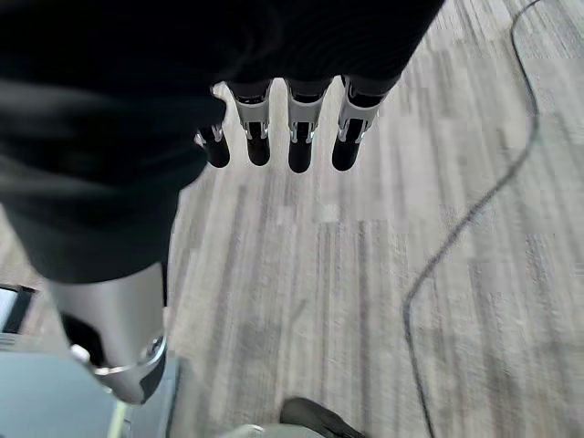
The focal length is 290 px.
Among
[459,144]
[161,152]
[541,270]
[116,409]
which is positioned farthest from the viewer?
[459,144]

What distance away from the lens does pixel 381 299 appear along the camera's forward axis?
0.514 m

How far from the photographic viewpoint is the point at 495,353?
44.0 centimetres

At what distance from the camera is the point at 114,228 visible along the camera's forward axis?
0.064m

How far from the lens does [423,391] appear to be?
0.444m

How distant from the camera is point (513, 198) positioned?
52.0cm

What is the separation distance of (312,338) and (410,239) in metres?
0.258

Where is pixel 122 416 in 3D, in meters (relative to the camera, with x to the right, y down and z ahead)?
(-0.215, 0.256, 0.406)

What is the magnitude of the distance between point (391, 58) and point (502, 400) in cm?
53.0

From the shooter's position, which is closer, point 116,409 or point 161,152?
point 161,152

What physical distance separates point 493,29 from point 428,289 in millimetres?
669

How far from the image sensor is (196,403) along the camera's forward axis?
51.8 centimetres

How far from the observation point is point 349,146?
16.3 cm

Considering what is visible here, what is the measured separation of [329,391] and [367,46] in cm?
50.9

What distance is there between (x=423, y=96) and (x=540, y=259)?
1.389ft

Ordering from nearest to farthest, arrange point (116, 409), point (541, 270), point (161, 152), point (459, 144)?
point (161, 152)
point (116, 409)
point (541, 270)
point (459, 144)

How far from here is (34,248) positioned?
0.205ft

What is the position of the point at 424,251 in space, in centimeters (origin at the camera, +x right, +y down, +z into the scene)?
(26.8, 3.4, 52.8)

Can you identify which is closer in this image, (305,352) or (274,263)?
(305,352)

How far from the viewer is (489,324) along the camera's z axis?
1.496 ft

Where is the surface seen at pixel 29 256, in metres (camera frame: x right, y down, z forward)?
(-0.055, 0.005, 0.065)

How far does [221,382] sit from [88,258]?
534 millimetres

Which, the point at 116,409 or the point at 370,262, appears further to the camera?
the point at 370,262
